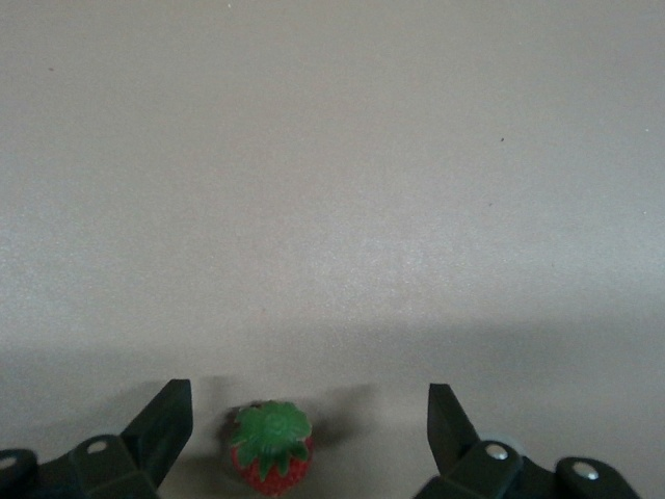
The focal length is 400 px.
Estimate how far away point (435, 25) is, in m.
0.22
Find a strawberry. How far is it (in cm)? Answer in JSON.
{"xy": [271, 441], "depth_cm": 14.4}
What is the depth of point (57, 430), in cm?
14.4
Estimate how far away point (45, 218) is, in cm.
15.4
